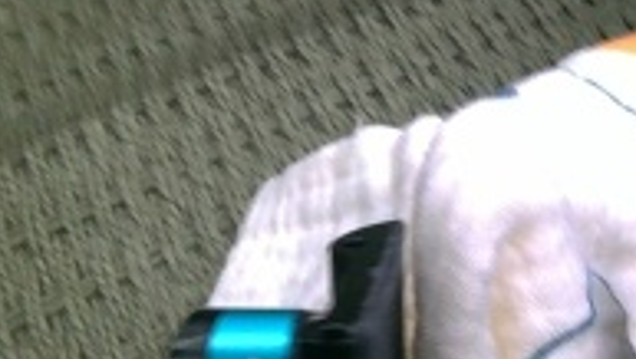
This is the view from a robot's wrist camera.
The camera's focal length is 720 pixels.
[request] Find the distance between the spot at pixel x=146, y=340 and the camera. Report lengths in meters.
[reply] About 0.201 meters.
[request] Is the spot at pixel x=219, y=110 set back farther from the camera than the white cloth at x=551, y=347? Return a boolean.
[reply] True
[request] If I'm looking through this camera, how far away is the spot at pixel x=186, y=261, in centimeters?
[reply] About 21.1 centimeters.
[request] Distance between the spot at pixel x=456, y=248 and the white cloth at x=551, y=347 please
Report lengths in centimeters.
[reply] About 1.9 centimeters.
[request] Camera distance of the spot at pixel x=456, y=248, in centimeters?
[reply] About 9.6 centimeters.
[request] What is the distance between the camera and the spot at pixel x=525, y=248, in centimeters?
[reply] About 9.5 centimeters.
